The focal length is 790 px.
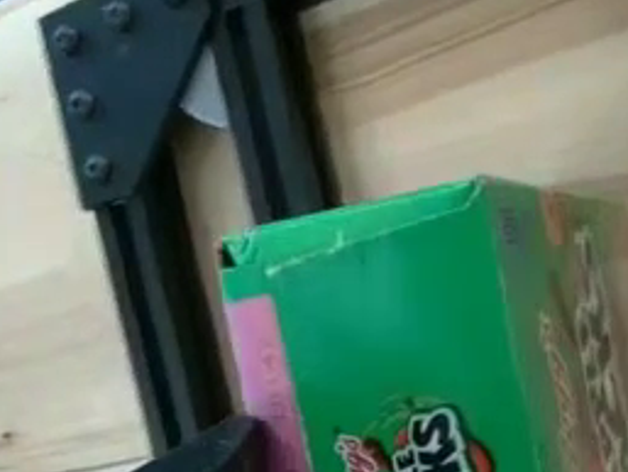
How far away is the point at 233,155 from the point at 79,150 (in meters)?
0.05

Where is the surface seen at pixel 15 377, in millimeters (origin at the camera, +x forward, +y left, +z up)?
(306, 109, -53)

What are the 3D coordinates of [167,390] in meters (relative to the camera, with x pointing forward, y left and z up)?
(0.253, 0.045, -0.049)

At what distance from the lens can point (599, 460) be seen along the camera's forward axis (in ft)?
0.37

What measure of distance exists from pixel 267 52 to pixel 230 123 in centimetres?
2.2

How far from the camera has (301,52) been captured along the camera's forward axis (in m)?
0.24

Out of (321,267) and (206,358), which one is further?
(206,358)

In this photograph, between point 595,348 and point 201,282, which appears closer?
point 595,348

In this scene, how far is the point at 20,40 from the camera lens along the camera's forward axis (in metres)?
0.30

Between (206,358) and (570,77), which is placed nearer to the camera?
(570,77)

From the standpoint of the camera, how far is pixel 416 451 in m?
0.10

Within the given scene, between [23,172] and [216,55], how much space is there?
0.10m

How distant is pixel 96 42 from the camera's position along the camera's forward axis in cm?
25.3

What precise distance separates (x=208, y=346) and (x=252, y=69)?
86mm

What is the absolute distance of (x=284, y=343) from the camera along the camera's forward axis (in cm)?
10.4

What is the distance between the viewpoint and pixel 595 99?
20.1 centimetres

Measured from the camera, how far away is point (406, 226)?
9.5 cm

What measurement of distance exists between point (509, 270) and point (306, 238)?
2.6 cm

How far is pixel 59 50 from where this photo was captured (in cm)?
25.7

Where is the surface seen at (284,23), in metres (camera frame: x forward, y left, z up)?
(0.238, 0.007, 0.060)

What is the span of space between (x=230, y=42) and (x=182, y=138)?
0.04m

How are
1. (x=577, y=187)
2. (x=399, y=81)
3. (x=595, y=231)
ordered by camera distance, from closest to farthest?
(x=595, y=231), (x=577, y=187), (x=399, y=81)

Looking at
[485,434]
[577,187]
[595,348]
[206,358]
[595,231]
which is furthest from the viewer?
[206,358]
